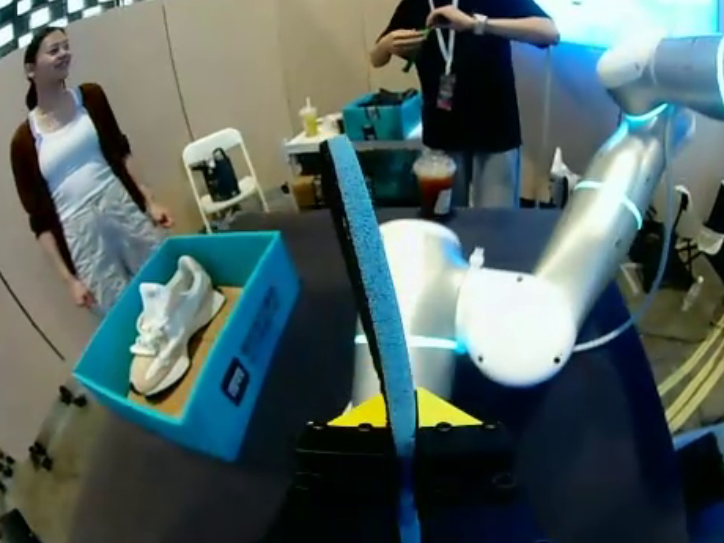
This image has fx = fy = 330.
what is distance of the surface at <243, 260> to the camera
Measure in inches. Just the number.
25.4
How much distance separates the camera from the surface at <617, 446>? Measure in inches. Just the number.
12.3
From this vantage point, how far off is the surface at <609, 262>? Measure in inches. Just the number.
11.4
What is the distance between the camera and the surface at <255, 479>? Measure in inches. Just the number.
15.2
